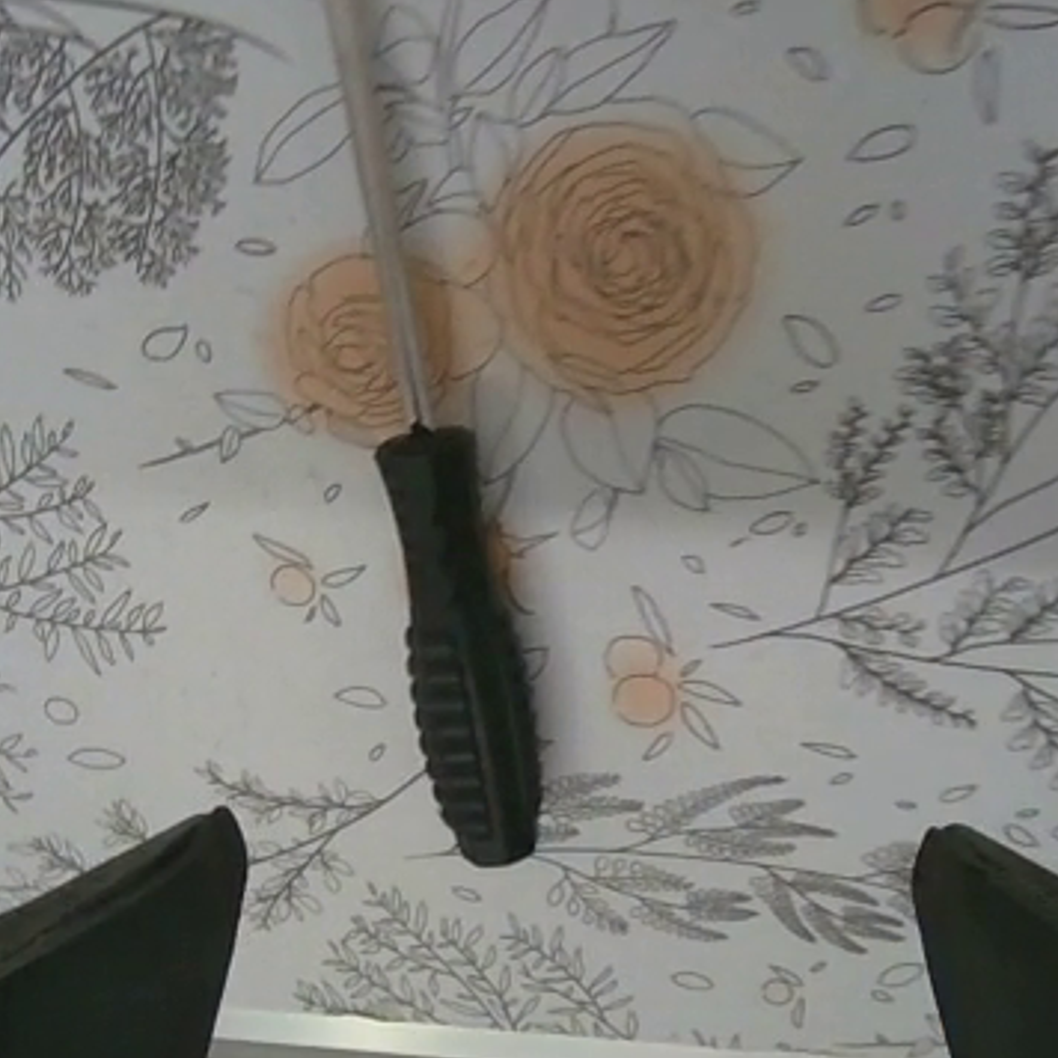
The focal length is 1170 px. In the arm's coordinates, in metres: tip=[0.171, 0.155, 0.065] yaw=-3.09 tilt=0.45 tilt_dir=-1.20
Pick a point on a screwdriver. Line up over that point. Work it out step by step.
Screwdriver: pixel (468, 658)
Where the gripper would land: (630, 665)
Offset right in the picture ≈ -0.024 m
Offset up in the picture ≈ 0.007 m
Picture right, in the arm's axes = (cos(yaw), sin(yaw)) = (cos(-3.09), sin(-3.09)) = (-0.999, -0.052)
Picture up, in the arm's axes = (-sin(yaw), cos(yaw)) = (0.052, -0.999)
Move = offset right × picture right + offset up × picture up = -0.024 × (-0.999, -0.052) + 0.007 × (0.052, -0.999) = (0.024, -0.006) m
Goal = tip + move = (0.171, 0.155) + (0.024, -0.006) = (0.195, 0.149) m
Length of the move = √(0.024² + (-0.006)²) = 0.025 m
Lined up before moving (within 0.02 m)? 0.025 ≥ 0.02, so no
